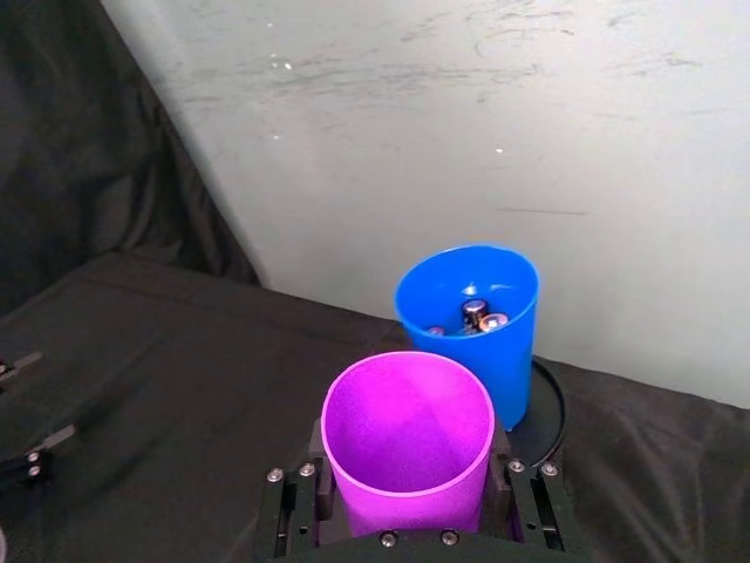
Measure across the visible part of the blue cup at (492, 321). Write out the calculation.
Physical size ≈ 6.9 cm
Opposite edges: (425, 259), (531, 358)
Apparent size = √((531 - 425)² + (358 - 259)²) = 145 px
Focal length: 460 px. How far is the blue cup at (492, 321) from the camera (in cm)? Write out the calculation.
Distance from the camera = focal length · physical size / apparent size = 460 · 6.9 / 145 = 21.9 cm
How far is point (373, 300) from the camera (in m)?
0.981
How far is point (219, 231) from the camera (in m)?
0.970
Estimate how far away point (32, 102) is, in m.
0.669
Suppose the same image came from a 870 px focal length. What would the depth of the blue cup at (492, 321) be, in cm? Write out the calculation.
Distance from the camera = focal length · physical size / apparent size = 870 · 6.9 / 145 = 41.4 cm
